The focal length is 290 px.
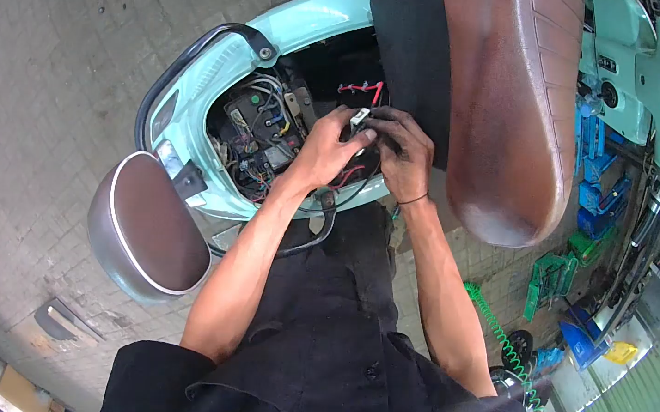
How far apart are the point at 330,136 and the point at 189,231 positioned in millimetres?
252

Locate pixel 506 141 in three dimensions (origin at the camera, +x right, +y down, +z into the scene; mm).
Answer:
(199, -75, 272)

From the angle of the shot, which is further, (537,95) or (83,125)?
(83,125)

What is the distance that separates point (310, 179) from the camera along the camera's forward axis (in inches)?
14.42

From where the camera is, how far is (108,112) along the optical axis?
3.154ft

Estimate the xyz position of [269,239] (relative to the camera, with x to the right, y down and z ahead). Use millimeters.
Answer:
(-77, 42, 354)

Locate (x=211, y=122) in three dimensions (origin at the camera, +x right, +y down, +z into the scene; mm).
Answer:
(-215, -155, 477)

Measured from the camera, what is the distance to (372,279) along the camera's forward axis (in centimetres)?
54.7

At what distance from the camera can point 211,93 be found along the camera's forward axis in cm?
41.9

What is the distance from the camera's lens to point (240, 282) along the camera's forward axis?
1.080ft

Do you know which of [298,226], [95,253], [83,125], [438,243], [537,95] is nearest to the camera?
[537,95]

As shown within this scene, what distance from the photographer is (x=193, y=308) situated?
1.028 ft

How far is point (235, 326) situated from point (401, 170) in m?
0.295

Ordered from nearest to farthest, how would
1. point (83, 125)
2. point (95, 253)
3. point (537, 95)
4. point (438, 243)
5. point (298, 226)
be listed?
point (537, 95), point (95, 253), point (438, 243), point (298, 226), point (83, 125)

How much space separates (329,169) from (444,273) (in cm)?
20.8

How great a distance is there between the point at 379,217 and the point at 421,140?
501mm

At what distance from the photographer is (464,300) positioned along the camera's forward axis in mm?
339

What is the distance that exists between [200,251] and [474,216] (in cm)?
42.0

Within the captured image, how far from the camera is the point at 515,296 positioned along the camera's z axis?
6.681 ft

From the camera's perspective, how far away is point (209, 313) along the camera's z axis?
30.5 cm

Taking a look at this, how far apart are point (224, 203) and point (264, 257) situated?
25.1 centimetres

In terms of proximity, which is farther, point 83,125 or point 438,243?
point 83,125
